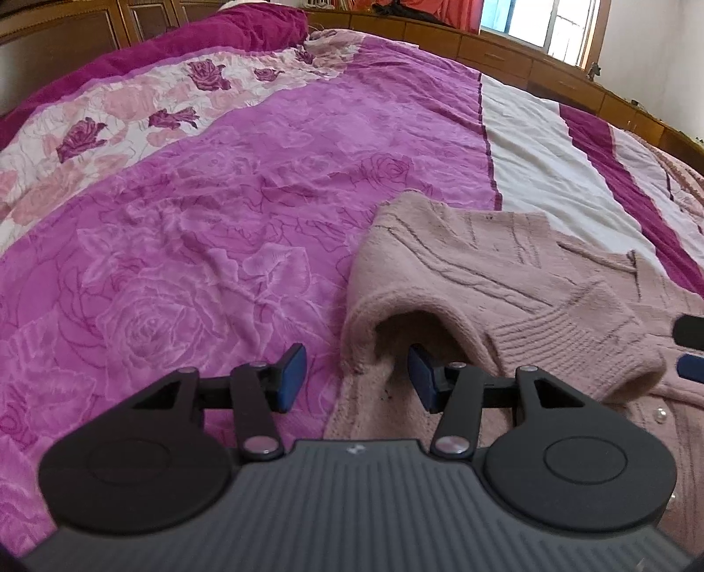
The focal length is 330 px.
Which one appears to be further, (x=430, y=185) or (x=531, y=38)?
(x=531, y=38)

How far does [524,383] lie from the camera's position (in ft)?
0.269

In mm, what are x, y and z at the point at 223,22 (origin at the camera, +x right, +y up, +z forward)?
(-370, 689, 657)

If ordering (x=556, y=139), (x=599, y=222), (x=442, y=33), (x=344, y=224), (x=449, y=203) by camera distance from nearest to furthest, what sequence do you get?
(x=344, y=224) < (x=449, y=203) < (x=599, y=222) < (x=556, y=139) < (x=442, y=33)

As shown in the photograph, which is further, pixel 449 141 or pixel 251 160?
pixel 449 141

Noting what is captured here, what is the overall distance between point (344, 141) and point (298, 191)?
14.0cm

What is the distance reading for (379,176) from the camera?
0.342 meters

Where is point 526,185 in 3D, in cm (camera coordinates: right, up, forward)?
(24.5, 12.3, 41.5)

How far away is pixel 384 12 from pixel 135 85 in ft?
6.613

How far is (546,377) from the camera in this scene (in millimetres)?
83

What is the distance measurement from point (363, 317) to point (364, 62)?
3.249 ft

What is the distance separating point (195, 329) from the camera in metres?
0.168

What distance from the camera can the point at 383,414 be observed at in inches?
5.66

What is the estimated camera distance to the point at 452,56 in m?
1.802

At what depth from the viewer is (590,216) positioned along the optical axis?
1.233 ft

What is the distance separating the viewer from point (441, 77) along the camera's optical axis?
79.0 cm

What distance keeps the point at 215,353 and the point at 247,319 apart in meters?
0.027

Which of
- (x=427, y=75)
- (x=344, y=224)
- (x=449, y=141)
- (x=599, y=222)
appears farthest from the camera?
(x=427, y=75)

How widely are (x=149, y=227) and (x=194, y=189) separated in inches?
2.63

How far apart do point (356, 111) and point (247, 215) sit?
36.6cm

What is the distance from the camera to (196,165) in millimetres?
317

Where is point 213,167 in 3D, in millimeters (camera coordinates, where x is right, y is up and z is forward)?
(-154, 111, 317)

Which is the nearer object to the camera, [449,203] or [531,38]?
[449,203]
